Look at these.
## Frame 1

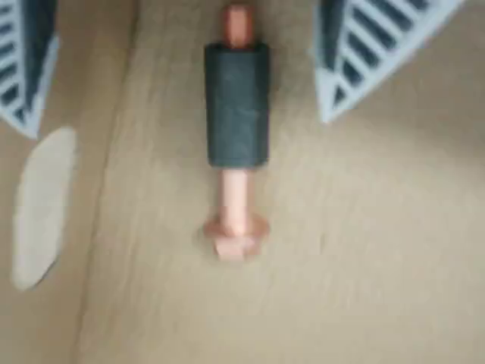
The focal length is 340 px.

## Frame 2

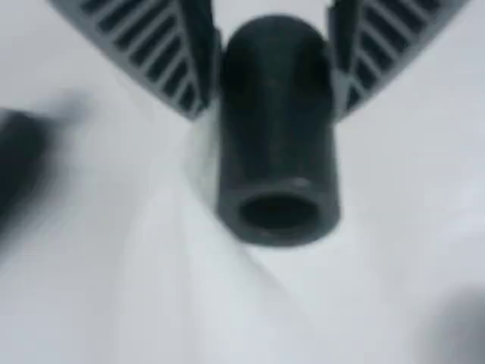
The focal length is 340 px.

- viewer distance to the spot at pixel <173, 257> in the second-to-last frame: 6.0 in.
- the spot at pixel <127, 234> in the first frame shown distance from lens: 6.0 in.
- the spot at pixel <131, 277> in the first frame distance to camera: 6.1 in.
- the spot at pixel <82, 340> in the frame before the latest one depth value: 6.2 in.
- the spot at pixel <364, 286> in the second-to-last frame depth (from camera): 5.7 in.
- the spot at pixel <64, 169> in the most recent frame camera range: 6.2 in.
